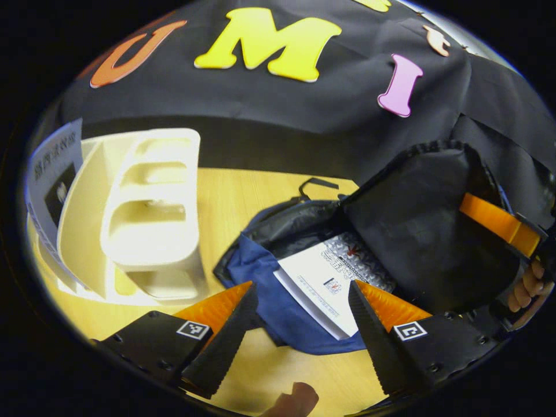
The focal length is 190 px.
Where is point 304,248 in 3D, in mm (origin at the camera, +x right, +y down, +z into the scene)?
(46, 80, 315)

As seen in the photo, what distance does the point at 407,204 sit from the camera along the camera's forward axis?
0.612ft

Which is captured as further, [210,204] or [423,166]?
[210,204]

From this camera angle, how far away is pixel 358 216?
271 mm

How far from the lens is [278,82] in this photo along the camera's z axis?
1.253ft

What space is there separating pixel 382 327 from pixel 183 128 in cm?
54.6

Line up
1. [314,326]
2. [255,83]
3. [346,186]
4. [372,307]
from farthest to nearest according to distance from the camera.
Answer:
[346,186] → [255,83] → [314,326] → [372,307]

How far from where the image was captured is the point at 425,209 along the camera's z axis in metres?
0.164

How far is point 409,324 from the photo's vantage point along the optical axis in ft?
0.171

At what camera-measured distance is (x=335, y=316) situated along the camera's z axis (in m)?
0.183

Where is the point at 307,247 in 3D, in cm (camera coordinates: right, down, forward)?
(5.1, 7.9, 31.7)

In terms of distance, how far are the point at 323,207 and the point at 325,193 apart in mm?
233

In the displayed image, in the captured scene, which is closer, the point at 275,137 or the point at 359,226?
the point at 359,226

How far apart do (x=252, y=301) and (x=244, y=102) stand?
48.6 centimetres

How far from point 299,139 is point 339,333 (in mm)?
531

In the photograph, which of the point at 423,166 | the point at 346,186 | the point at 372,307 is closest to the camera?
the point at 372,307

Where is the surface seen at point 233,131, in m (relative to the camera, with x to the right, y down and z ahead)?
(-0.128, -0.235, 0.447)

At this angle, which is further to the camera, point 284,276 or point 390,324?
point 284,276

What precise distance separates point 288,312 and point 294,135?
1.603 feet

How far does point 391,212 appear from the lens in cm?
21.2

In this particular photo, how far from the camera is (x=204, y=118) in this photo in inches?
15.63

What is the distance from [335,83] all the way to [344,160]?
0.300 meters

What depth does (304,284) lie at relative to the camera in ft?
0.710
